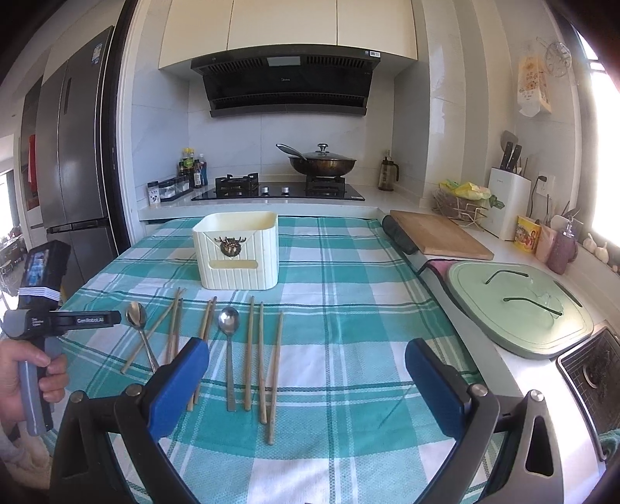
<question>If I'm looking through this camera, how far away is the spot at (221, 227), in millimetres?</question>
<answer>506</answer>
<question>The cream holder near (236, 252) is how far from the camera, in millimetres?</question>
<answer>417</answer>
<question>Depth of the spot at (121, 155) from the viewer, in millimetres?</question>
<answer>672</answer>
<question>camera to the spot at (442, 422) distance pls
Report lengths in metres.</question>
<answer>0.066</answer>
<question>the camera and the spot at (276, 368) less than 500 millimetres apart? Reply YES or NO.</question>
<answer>YES</answer>
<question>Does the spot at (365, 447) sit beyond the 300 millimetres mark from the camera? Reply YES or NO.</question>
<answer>NO</answer>
